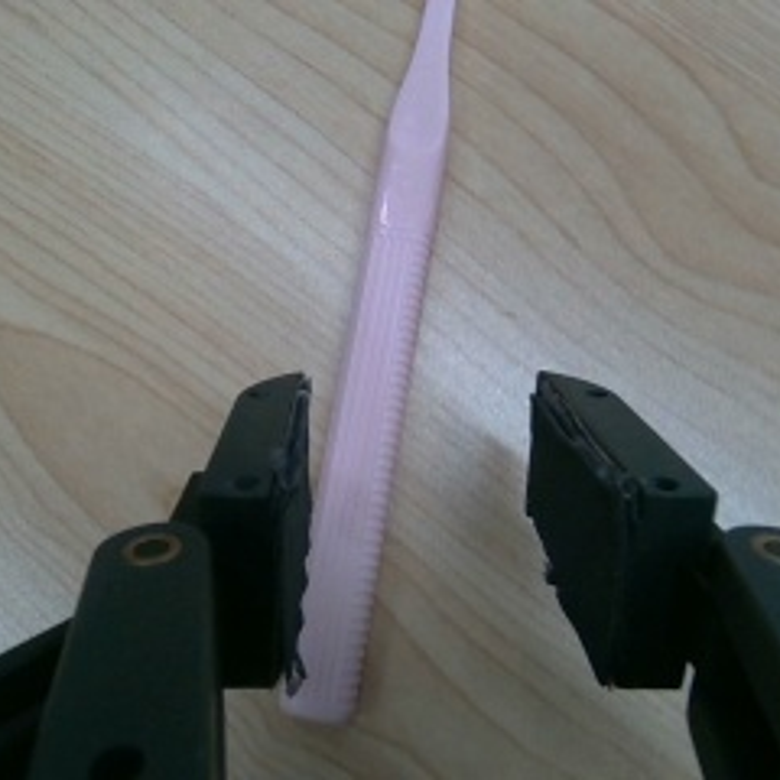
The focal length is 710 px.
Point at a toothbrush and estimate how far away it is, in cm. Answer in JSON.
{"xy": [349, 511], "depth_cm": 12.8}
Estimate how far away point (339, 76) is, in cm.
14.9
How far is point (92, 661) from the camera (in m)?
0.055
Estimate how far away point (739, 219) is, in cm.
13.6
